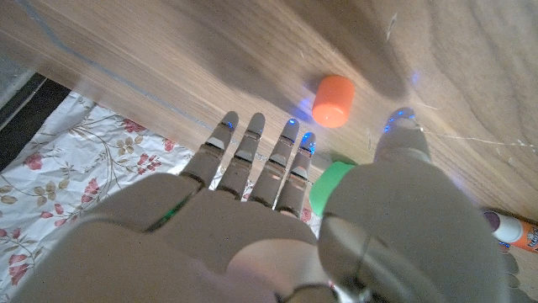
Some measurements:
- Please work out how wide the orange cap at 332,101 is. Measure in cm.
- 2.6 cm
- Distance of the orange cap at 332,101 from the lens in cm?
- 12.9 cm
